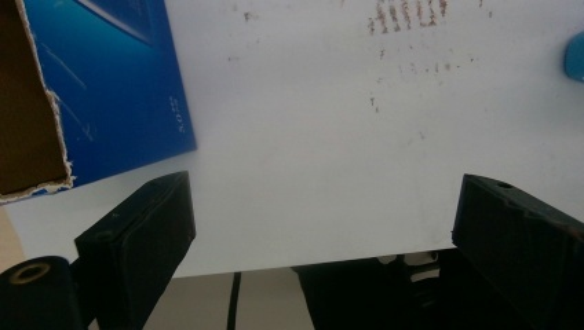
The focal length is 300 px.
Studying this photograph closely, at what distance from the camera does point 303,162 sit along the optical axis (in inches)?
11.87

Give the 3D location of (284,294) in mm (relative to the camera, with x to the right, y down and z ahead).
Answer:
(-23, 462, 1054)

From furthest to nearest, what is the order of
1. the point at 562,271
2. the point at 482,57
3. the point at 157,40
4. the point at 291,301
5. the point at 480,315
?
1. the point at 291,301
2. the point at 480,315
3. the point at 482,57
4. the point at 157,40
5. the point at 562,271

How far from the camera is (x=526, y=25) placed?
0.27 meters

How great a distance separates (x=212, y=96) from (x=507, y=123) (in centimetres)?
28.8

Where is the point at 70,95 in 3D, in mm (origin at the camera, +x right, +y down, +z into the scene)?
(-112, -35, 150)

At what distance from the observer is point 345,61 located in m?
0.28

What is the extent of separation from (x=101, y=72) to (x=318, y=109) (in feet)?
0.60

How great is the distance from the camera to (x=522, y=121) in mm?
285

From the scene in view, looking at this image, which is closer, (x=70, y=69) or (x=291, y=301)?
(x=70, y=69)

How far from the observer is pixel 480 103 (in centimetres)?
28.4

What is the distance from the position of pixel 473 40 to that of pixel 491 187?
0.837ft

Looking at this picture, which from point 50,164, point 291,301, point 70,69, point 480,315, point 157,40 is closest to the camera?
point 70,69

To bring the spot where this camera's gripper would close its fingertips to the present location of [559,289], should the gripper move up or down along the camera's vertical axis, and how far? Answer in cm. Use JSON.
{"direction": "down", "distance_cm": 1.9}

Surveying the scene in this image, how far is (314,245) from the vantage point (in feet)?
1.04

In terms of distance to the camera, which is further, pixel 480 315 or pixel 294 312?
pixel 294 312

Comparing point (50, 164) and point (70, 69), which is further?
point (50, 164)

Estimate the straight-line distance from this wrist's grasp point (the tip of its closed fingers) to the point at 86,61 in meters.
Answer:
0.15

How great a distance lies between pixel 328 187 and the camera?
305 mm

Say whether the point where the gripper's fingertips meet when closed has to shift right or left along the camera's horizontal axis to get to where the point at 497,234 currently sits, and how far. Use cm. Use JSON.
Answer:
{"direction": "right", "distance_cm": 4.4}

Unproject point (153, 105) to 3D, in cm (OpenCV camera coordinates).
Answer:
(-10.7, -4.7, 23.1)

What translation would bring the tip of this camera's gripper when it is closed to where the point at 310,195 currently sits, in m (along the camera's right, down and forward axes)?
(0.010, 0.025, 0.194)

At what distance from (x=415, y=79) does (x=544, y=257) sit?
250 mm

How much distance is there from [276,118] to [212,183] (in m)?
0.09

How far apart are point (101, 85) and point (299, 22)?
18.2 centimetres

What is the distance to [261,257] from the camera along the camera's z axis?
1.052ft

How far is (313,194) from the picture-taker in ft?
1.01
